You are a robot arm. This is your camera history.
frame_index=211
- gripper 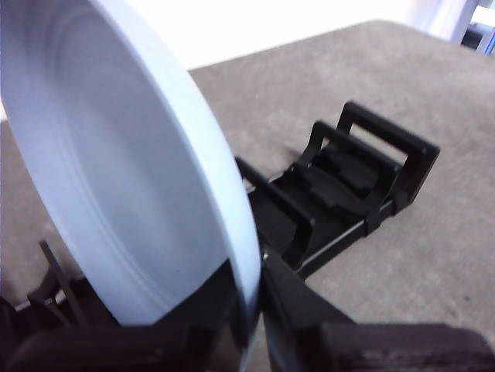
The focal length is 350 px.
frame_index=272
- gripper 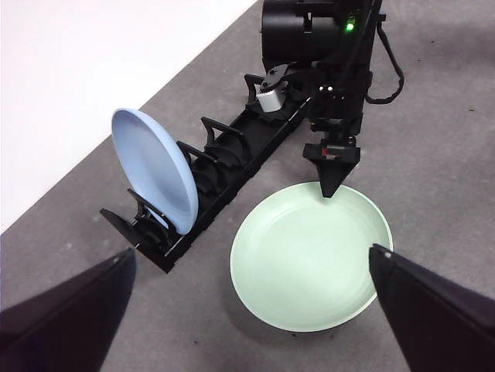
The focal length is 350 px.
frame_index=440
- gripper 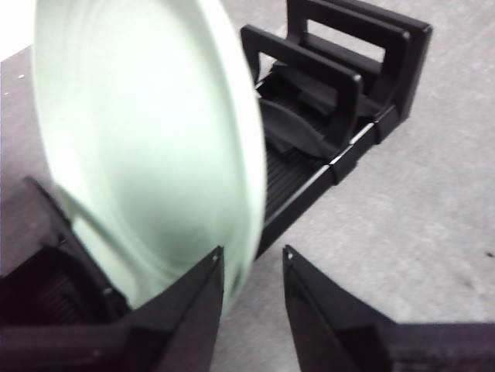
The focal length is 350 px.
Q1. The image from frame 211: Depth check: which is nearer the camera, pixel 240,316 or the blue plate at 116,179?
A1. pixel 240,316

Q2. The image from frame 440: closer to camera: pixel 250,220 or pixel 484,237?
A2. pixel 250,220

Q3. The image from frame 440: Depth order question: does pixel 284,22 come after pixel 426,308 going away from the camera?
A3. Yes

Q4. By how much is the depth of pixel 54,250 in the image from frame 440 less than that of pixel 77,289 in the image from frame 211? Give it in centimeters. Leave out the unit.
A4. 4.4

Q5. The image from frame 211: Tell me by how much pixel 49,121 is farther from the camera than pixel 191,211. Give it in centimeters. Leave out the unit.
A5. 3.7

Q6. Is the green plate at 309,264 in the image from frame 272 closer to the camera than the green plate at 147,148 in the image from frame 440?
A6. No

